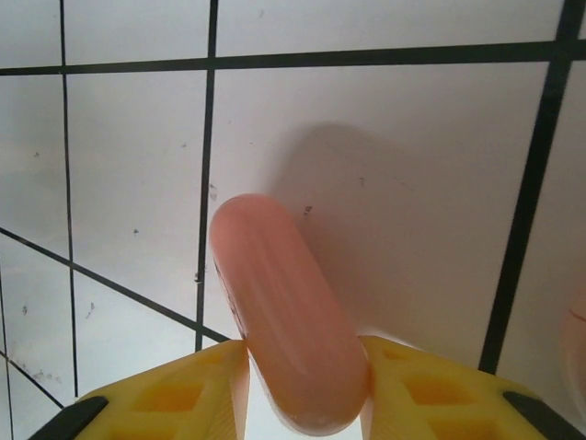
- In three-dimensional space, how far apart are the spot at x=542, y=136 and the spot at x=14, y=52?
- It comes to 254 mm.
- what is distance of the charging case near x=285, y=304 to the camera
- Its depth is about 84 mm.
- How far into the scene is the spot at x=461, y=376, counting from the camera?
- Looks like 67 mm.
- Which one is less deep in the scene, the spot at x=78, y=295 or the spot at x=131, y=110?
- The nearer one is the spot at x=131, y=110.
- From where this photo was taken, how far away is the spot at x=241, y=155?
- It's 123 mm away.
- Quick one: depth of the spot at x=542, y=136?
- I'd say 77 mm.
